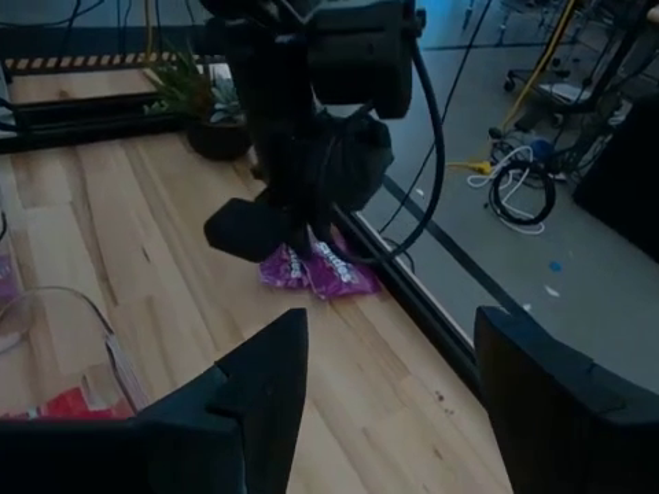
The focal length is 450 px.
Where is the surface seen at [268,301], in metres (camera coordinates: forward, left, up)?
(0.423, 0.057, -0.051)

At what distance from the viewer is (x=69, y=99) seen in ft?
1.886

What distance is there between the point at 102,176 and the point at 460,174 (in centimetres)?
209.3

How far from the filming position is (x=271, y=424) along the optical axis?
73 millimetres

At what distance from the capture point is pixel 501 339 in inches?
3.38

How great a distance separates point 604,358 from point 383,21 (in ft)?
5.603

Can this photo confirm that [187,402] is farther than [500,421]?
No

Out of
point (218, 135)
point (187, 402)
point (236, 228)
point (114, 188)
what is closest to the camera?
point (187, 402)

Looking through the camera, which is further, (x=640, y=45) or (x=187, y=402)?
(x=640, y=45)

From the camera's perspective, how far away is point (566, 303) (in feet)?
5.779

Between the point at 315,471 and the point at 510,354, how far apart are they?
280 millimetres

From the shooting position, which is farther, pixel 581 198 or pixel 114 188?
pixel 581 198

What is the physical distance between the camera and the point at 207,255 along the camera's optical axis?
0.450m

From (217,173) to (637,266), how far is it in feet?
7.069

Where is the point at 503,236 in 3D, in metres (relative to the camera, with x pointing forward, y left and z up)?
(2.015, -0.785, 0.046)

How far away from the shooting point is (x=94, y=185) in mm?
493

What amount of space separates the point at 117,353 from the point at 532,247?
6.422 feet

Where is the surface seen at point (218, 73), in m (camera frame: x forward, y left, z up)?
(0.514, 0.126, 0.198)

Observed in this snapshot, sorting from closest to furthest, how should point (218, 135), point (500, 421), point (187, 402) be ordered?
point (187, 402), point (500, 421), point (218, 135)

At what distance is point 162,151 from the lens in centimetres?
56.1

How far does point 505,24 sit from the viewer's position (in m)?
4.438

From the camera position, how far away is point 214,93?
1.657 feet

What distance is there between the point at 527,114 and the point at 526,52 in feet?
4.459
